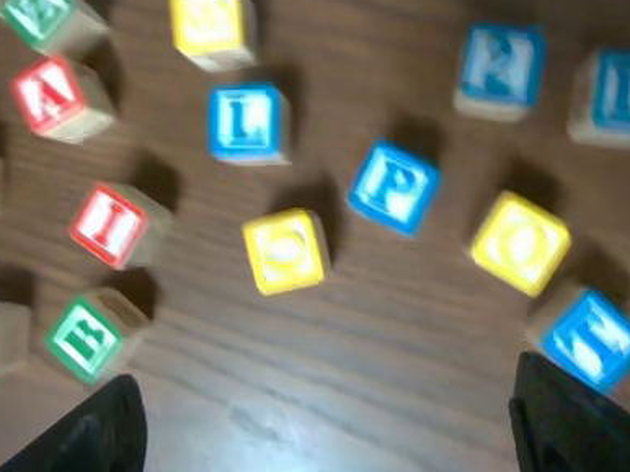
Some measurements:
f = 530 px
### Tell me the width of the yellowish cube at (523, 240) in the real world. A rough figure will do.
Probably around 3 cm.

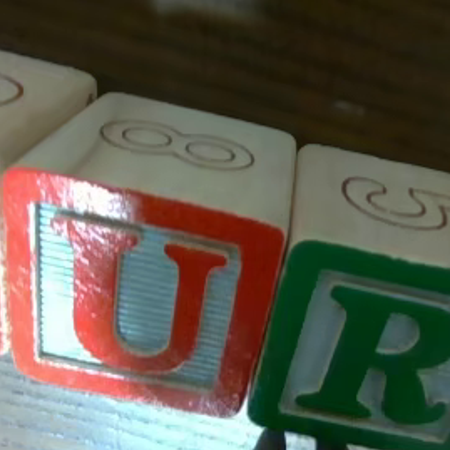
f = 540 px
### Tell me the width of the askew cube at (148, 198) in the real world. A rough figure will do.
Probably around 3 cm.

